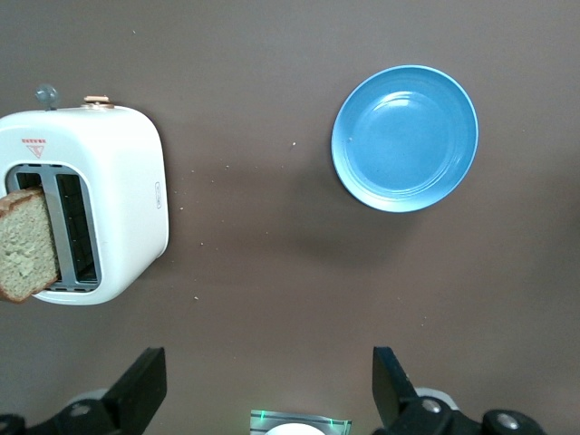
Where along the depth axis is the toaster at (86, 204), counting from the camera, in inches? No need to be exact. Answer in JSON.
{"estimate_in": 15}

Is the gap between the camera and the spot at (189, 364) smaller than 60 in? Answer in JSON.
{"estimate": true}

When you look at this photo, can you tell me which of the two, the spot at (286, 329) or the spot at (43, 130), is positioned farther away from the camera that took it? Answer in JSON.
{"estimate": "spot at (286, 329)"}

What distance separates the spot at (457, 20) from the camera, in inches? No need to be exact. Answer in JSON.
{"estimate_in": 18}

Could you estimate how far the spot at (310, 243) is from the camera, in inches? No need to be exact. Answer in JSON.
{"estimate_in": 22}

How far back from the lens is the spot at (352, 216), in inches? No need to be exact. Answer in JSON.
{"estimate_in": 21}

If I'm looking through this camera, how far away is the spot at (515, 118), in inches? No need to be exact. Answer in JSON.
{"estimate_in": 19}

